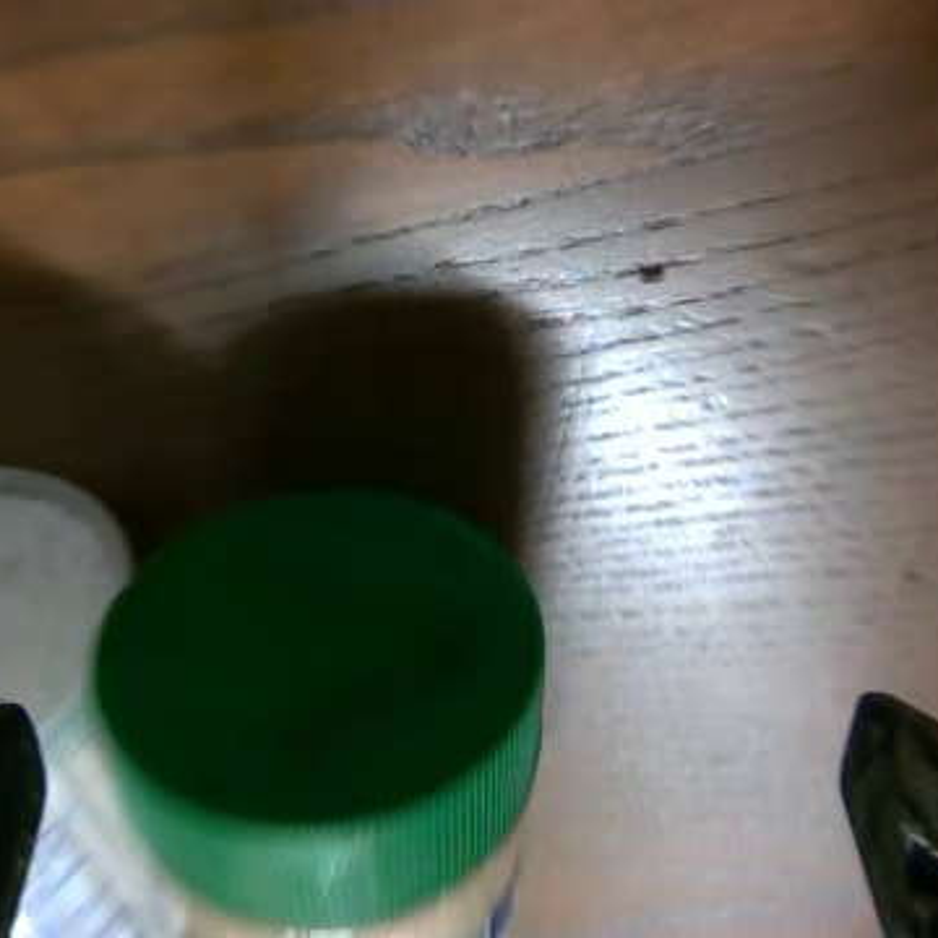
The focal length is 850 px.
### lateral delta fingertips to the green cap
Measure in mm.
15 to the left

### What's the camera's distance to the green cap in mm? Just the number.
119

